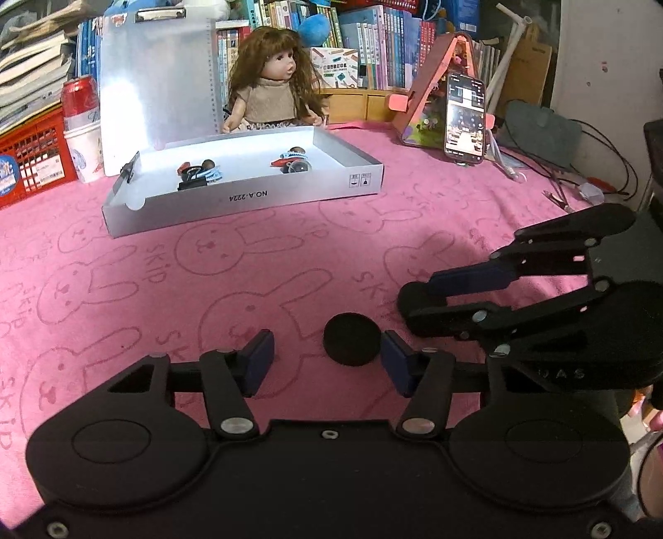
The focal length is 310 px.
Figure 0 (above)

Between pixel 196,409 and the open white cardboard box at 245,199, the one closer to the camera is pixel 196,409.
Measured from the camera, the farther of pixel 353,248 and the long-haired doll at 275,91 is the long-haired doll at 275,91.
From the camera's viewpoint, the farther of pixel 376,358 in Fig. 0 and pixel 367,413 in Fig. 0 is pixel 376,358 in Fig. 0.
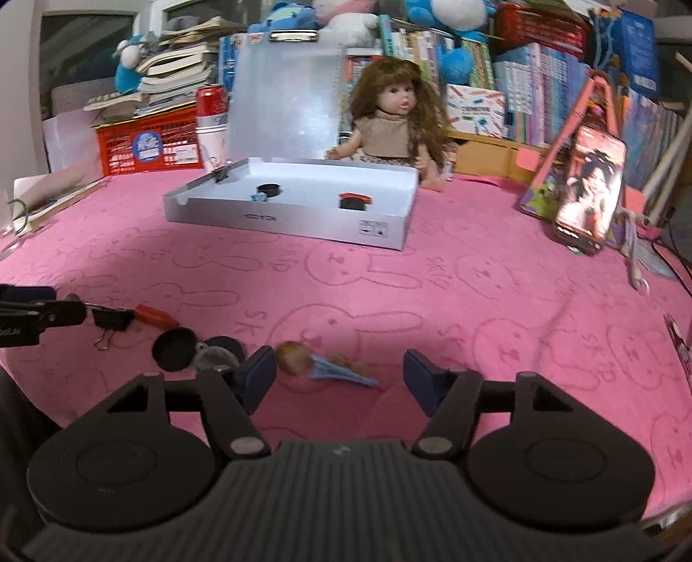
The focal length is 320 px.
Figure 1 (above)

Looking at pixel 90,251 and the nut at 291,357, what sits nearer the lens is the nut at 291,357.
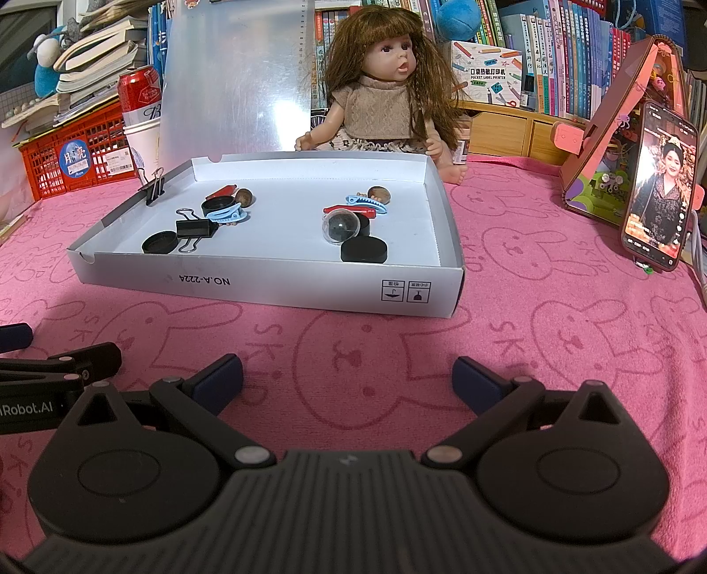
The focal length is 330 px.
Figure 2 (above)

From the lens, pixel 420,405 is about 14.3 cm away.
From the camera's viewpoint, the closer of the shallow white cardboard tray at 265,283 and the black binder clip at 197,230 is the shallow white cardboard tray.
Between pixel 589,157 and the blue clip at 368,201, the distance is 26.1 cm.
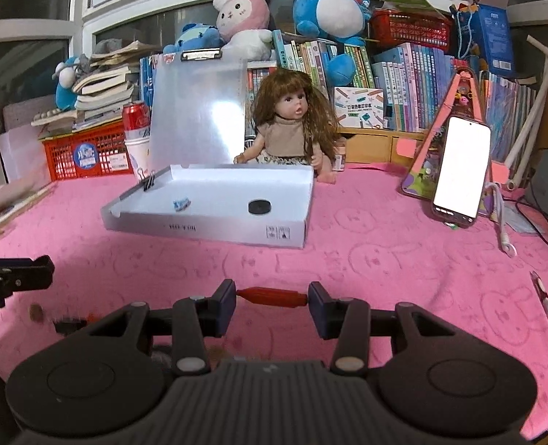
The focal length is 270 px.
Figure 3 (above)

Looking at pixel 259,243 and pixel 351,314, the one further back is pixel 259,243.
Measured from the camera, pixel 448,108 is 34.8 cm away.
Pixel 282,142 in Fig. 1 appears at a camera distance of 56.6 cm.
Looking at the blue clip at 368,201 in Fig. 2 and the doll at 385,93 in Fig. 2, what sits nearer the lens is the blue clip.
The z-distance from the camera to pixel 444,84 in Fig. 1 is 53.0 cm.
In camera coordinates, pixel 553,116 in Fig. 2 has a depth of 41.3 cm.
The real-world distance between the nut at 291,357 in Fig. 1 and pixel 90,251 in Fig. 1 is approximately 31.8 cm.
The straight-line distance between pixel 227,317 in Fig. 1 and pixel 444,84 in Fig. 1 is 58.3 cm.
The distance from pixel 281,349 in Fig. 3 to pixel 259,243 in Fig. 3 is 14.6 cm.
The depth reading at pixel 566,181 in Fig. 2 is 32.0 cm.
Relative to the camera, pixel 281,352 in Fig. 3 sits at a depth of 19.1 cm.
